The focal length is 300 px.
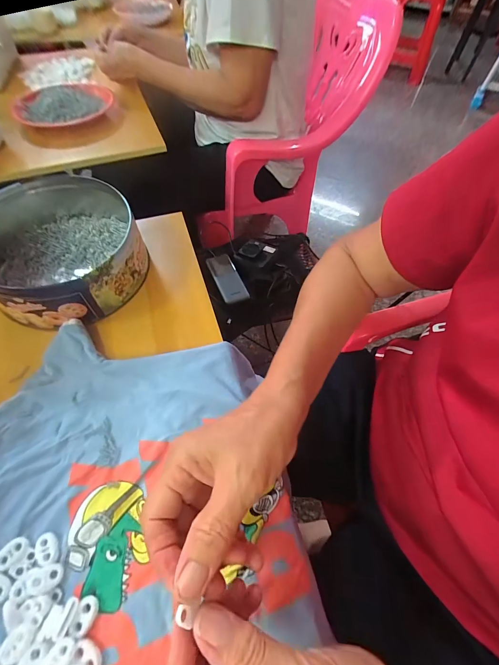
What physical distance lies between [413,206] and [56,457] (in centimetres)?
38.7

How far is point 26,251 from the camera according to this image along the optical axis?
38.9cm

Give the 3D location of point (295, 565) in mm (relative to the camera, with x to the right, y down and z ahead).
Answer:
(36, 182, 235)

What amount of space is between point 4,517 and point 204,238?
604mm

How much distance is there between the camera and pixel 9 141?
554 mm

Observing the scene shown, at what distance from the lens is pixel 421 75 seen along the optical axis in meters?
1.93

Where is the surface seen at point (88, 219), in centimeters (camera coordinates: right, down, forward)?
(-23.2, -16.3, 42.2)

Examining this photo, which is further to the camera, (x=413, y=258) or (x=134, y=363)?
(x=134, y=363)

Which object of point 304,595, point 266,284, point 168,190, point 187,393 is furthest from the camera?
point 168,190

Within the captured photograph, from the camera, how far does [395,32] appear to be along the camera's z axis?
0.59m

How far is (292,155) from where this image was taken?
0.69 meters

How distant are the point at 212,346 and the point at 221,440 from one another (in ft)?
0.49

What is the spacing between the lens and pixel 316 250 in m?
1.14

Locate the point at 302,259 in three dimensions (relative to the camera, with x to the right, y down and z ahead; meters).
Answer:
(0.125, -0.174, 0.697)

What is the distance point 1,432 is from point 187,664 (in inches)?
9.60

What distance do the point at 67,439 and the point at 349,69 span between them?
2.973 ft

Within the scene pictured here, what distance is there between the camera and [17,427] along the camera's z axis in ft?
0.91

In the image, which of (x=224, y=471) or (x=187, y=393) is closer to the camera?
(x=224, y=471)

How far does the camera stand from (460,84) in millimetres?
2002

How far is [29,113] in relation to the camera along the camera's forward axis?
593mm

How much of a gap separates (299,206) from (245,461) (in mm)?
904

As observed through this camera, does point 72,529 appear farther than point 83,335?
No

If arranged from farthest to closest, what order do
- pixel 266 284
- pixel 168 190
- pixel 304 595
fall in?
pixel 168 190 → pixel 266 284 → pixel 304 595
